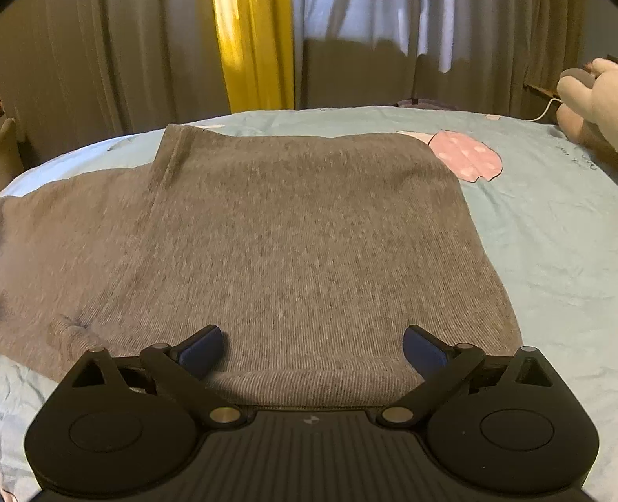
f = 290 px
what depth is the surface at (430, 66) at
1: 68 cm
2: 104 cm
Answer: 2: 104 cm
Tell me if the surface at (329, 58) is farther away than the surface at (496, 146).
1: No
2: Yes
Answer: 2: Yes
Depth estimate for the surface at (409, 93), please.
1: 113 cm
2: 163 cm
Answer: 1: 113 cm
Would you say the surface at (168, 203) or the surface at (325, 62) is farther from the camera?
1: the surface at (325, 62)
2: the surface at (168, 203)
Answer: 1: the surface at (325, 62)
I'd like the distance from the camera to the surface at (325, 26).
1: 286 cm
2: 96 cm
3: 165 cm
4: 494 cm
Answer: 2: 96 cm
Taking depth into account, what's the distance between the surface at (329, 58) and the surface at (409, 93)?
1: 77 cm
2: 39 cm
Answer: 2: 39 cm
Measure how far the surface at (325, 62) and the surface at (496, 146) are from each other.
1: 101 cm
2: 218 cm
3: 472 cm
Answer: 1: 101 cm
